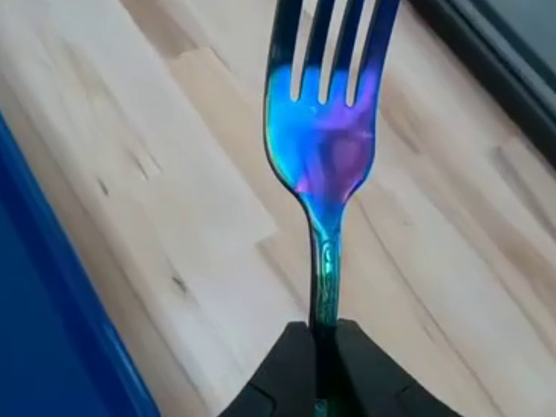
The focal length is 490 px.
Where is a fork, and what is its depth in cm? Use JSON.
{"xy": [319, 130], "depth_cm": 10.3}
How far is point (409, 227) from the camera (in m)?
0.34
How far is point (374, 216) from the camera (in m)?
0.34
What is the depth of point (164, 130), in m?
0.33
